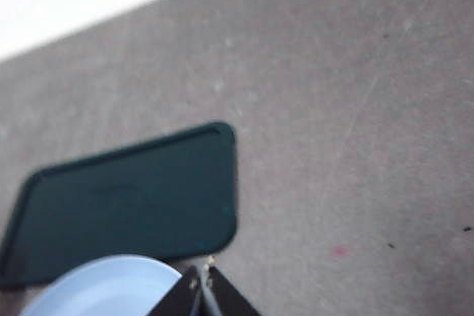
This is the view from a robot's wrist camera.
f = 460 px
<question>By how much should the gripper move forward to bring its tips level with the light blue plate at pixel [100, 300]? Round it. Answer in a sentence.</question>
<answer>Depth-wise, along the approach, the light blue plate at pixel [100, 300] lies in front of the fingers by 25 cm.</answer>
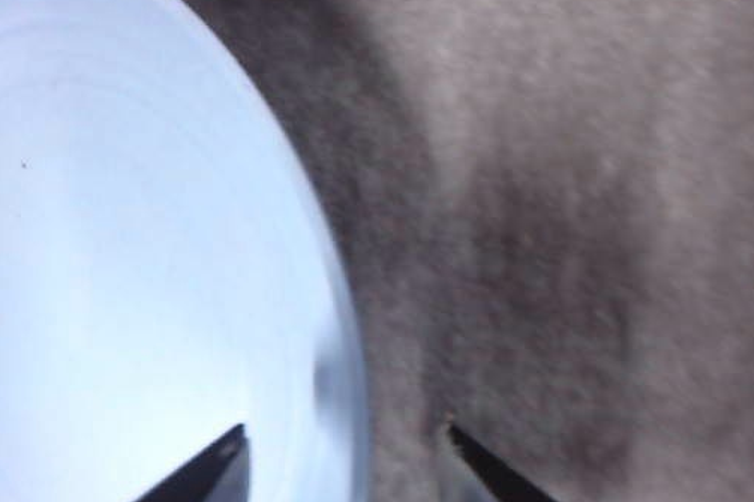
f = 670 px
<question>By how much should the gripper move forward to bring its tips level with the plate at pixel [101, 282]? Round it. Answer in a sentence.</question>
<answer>Depth-wise, along the approach, the plate at pixel [101, 282] lies in front of the fingers by 5 cm.</answer>
